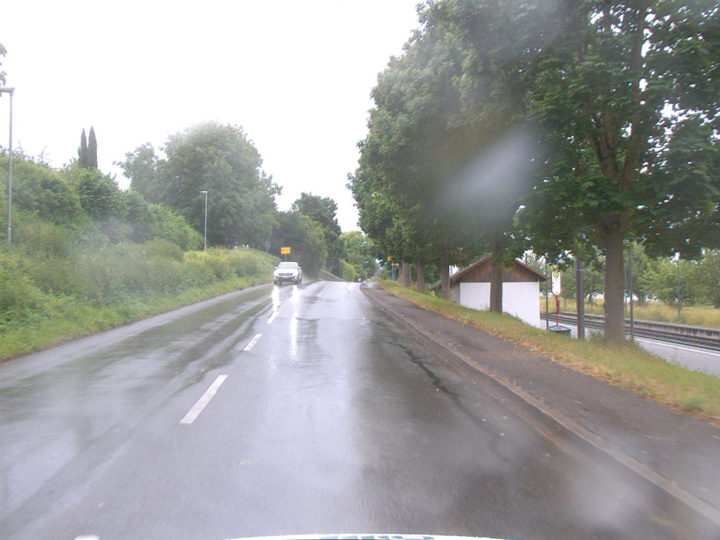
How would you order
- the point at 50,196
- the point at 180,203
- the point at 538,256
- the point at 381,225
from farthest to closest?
the point at 180,203 → the point at 381,225 → the point at 50,196 → the point at 538,256

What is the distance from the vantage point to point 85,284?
18.6m

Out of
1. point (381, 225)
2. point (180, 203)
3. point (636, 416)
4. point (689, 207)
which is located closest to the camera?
point (636, 416)

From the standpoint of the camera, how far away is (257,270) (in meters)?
52.4

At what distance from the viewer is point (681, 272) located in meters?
60.0

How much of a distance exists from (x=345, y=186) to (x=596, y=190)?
136 feet

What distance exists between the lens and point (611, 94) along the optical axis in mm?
12303

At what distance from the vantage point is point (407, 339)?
1568cm

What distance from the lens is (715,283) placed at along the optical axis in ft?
193

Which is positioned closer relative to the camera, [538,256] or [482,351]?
[482,351]

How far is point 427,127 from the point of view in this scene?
2132 cm

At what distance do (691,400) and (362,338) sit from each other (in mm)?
8792

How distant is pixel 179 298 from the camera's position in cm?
2537

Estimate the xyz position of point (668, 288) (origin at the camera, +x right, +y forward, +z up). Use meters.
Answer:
(27.94, 66.67, -1.58)

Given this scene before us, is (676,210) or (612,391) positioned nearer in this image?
(612,391)

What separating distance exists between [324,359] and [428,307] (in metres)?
14.1

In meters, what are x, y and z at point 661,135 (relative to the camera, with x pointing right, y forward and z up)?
(6.54, 15.96, 2.79)

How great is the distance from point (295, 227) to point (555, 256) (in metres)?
58.6

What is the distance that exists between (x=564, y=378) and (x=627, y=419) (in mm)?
2484

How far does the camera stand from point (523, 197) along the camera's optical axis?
547 inches

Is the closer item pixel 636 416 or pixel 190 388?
pixel 636 416

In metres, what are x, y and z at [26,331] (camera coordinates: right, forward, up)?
(-5.89, 12.65, -1.03)

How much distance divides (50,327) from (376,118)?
12.5m
